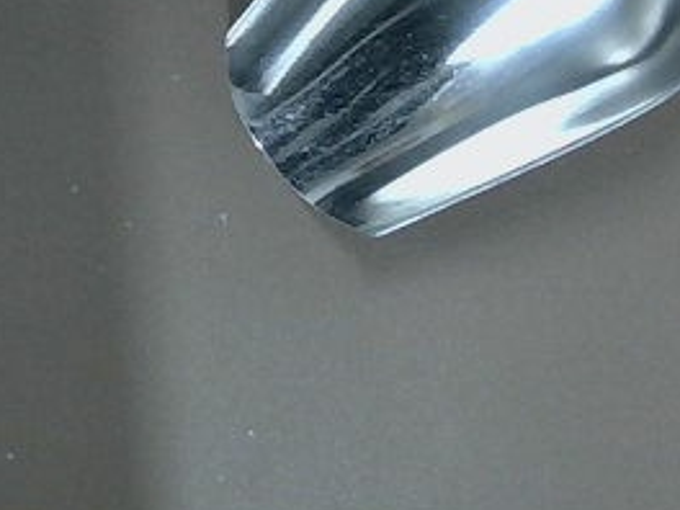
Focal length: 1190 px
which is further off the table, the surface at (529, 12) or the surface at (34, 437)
surface at (529, 12)

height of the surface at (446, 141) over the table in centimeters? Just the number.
1.6

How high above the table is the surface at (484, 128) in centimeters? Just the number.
1.9

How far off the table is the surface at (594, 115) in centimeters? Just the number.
2.5

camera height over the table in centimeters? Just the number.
34.6

